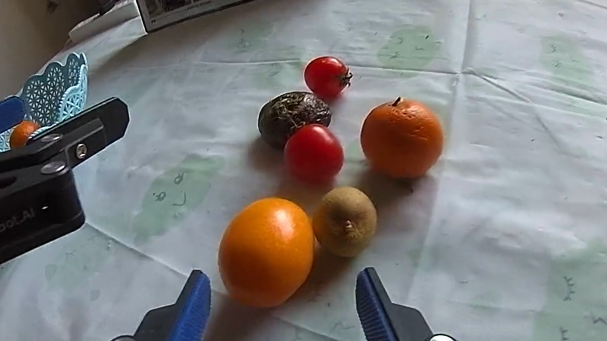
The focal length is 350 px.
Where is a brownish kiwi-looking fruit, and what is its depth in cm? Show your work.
Location: (345, 219)
Endpoints: (327, 250), (362, 192)
Apparent span = sqrt((362 - 327)**2 + (250 - 192)**2) = 68 px
Physical span ~ 2.8 cm
Depth = focal length * physical span / apparent span = 350 * 2.8 / 68 = 14.4 cm
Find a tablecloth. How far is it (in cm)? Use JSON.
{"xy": [545, 154], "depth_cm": 14.4}
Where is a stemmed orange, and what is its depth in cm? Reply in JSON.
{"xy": [402, 137], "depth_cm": 14.5}
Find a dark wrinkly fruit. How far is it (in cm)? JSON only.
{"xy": [293, 117], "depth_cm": 18.3}
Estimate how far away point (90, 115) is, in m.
0.125
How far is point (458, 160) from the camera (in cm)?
15.9
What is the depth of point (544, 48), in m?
0.194
